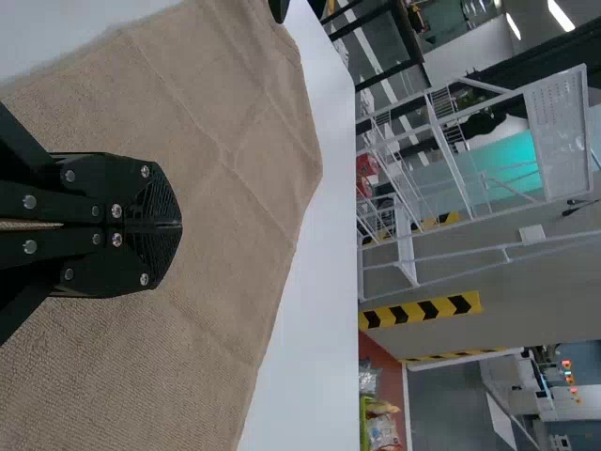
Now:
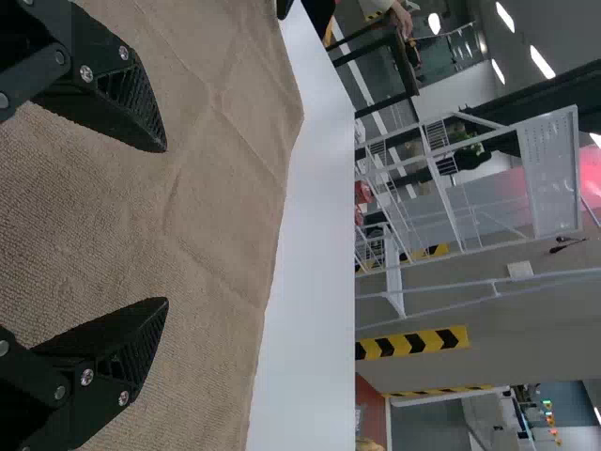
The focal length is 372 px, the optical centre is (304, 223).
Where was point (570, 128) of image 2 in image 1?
[579, 88]
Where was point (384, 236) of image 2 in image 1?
[394, 206]
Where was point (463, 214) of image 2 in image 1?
[473, 181]
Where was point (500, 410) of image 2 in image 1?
[518, 370]
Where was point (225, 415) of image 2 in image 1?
[233, 377]
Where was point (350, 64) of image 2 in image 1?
[356, 31]
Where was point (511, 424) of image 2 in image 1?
[529, 384]
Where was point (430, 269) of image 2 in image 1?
[441, 237]
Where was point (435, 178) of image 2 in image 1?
[441, 148]
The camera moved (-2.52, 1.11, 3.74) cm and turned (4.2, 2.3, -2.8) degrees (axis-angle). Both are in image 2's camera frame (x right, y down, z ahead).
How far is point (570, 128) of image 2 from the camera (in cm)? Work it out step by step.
Same point in image 1: (579, 88)
Lens distortion: small
With the camera's turn undone = (579, 88) rotated by (-4.2, -2.3, 2.8) degrees = (556, 134)
Parallax in x = 556 - 570 = -14 px
Pixels from centre = 556 - 304 = 252 px
Depth = (focal length * move right - pixels from centre * move ahead) / parallax = (372 * (-2.52) - 252 * 3.74) / (-14) = (-937.44 - 942.48) / (-14) = -1879.92 / (-14) = 134.3 cm
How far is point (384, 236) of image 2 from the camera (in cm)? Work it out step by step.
Same point in image 1: (394, 206)
Lens distortion: small
With the camera's turn undone = (394, 206) rotated by (-4.2, -2.3, 2.8) degrees = (378, 237)
Parallax in x = 378 - 384 = -6 px, too small to triangulate
Depth: about 233.8 cm
